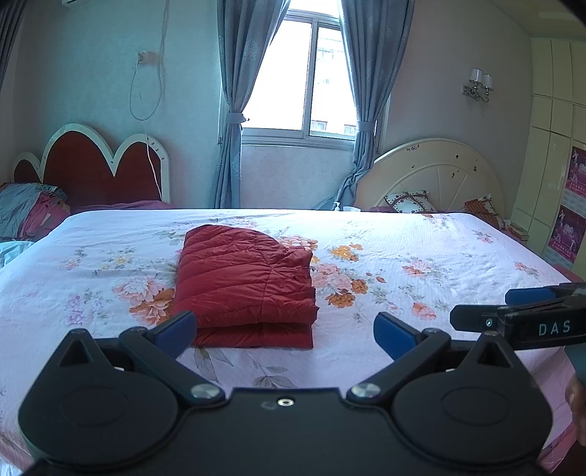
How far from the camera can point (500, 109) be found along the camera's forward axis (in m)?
1.715

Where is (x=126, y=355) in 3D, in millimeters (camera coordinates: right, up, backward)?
(-56, -37, -79)

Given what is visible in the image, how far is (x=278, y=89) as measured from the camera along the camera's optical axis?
1591 mm

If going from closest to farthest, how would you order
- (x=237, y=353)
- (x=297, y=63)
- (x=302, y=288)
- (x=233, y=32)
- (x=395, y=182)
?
(x=237, y=353) → (x=302, y=288) → (x=233, y=32) → (x=297, y=63) → (x=395, y=182)

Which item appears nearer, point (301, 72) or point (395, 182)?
point (301, 72)

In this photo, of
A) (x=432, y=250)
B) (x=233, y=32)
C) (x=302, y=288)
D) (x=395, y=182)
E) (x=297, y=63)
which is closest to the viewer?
(x=302, y=288)

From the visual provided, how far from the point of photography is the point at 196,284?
41.9 centimetres

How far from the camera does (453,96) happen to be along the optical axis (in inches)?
65.01

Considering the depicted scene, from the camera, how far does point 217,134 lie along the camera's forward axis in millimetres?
1611

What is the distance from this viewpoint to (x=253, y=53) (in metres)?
1.286

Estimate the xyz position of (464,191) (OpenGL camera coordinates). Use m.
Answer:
(1.574, 0.515, -2.012)

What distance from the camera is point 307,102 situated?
165.4cm

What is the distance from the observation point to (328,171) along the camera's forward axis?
1852 millimetres

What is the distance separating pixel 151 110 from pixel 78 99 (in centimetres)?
62.2

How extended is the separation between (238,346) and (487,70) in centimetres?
274.9

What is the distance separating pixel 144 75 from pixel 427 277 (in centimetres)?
189.6

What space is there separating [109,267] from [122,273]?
0.054 metres

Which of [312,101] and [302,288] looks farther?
[312,101]

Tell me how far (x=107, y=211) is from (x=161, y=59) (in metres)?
1.196

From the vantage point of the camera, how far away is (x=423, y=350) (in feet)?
0.260

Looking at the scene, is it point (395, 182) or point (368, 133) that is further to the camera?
point (395, 182)

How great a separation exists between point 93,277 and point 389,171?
6.194ft

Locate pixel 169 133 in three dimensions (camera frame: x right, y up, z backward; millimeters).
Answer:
(-764, 754, -1548)
